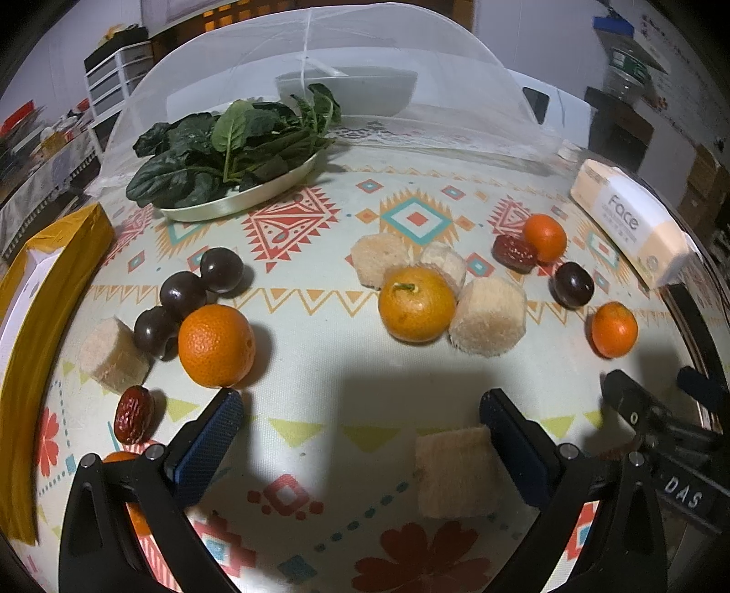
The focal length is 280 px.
In this photo, does the red date at pixel (133,414) lie less than 4.7 centimetres from the point the shot was taken from? no
Is distance camera to the pale cut chunk at pixel (456,475) smaller than 20 centimetres? yes
How much distance separates the camera from the orange at pixel (216,345)? Tell me briefly. Maybe 9.6 centimetres.
From where this photo was taken, how far away is pixel (223,322)? Answer in a sentence. Pixel (223,322) sits about 10.0 centimetres away.
Please report the distance between the lens and pixel (152,312). Tell me briefly. Depth: 11.5 centimetres.
Depth estimate for pixel (350,216), please. Tell me briefly. Looks like 19.0 centimetres.
Check the photo: how much farther is pixel (170,104) than pixel (223,254)? Tell me briefly. Roughly 39.5 centimetres.
